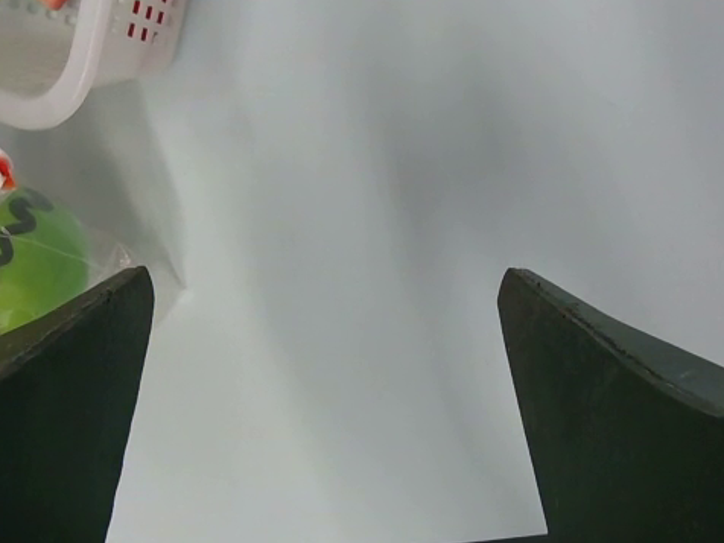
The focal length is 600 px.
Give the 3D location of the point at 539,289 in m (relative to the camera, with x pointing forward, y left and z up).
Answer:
(0.124, -0.036, -0.004)

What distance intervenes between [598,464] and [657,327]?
21.1cm

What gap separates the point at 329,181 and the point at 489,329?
0.119 metres

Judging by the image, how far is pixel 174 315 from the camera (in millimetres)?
361

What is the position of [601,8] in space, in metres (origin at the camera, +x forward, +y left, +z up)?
(0.296, -0.115, 0.127)

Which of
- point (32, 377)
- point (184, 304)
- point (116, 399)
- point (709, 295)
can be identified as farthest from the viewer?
point (184, 304)

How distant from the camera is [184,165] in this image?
36.1 cm

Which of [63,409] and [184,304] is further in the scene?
[184,304]

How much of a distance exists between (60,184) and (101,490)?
338 mm

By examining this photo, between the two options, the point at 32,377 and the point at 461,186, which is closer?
the point at 32,377

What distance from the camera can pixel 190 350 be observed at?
357 mm

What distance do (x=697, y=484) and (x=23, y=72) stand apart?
1.109 feet

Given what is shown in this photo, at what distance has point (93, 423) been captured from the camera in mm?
108

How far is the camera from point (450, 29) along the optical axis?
31.7 cm

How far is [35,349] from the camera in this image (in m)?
0.089

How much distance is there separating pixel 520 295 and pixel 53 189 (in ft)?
1.198

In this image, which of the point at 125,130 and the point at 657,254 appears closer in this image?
the point at 657,254

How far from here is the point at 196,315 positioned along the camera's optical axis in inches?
14.04

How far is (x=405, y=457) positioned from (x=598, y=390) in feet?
0.772

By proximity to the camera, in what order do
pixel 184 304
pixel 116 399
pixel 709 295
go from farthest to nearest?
pixel 184 304
pixel 709 295
pixel 116 399

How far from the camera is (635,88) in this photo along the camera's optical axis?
291mm

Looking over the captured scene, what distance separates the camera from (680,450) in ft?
0.250

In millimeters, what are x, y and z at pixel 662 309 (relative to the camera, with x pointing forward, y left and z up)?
(284, -140, -18)
